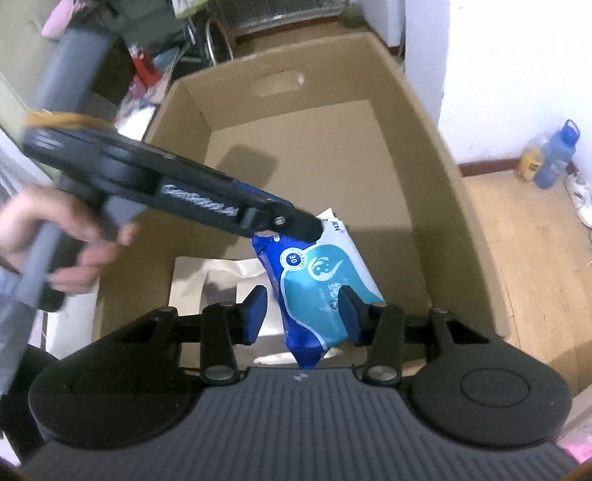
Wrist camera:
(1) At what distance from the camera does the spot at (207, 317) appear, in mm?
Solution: 87mm
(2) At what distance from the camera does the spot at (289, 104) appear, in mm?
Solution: 395mm
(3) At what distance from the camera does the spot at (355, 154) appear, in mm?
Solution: 328mm
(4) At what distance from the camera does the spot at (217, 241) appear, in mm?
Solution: 312mm
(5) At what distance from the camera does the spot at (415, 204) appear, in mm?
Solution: 253mm
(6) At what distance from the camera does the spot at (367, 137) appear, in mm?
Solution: 339mm
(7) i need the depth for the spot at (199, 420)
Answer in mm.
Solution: 38mm
